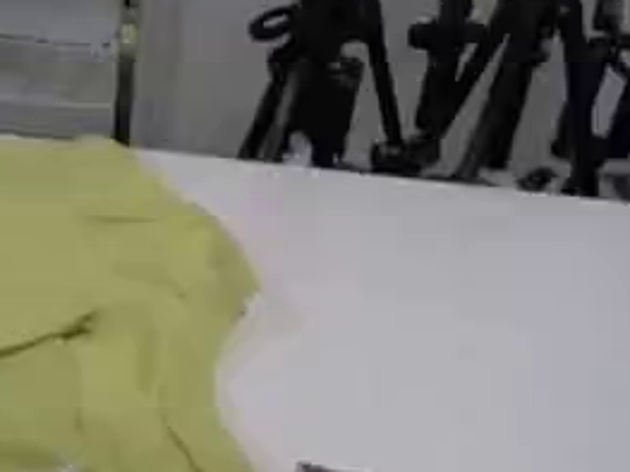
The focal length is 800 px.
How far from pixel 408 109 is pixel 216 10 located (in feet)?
1.121

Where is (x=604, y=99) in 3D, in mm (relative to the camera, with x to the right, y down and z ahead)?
(436, -204, 1343)

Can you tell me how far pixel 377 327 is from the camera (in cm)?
36.9

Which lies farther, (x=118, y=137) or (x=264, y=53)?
(x=264, y=53)

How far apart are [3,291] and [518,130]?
1.042 metres

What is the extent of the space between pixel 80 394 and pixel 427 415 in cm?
13.1

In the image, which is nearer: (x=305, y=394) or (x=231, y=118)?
(x=305, y=394)

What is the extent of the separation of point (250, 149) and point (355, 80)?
1.053ft

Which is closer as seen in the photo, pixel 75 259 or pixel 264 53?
pixel 75 259

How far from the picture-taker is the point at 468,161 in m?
1.120

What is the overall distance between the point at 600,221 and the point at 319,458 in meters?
0.379

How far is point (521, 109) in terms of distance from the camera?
116.5cm

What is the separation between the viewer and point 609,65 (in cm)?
130.9

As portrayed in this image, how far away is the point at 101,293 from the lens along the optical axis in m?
0.339

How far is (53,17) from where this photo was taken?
3.979ft

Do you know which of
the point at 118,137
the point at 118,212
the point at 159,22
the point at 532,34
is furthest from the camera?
the point at 159,22

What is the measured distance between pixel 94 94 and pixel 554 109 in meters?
0.696

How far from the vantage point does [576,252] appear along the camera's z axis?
0.515 meters

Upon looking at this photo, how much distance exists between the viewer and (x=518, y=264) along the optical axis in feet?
1.574

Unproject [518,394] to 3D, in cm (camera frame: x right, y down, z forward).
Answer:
(8.1, 6.5, 33.5)

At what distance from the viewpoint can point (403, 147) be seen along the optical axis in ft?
3.625

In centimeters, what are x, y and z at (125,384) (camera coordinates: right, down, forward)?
(-6.8, 5.3, 27.8)

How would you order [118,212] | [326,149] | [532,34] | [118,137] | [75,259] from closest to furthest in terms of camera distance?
[75,259], [118,212], [118,137], [326,149], [532,34]
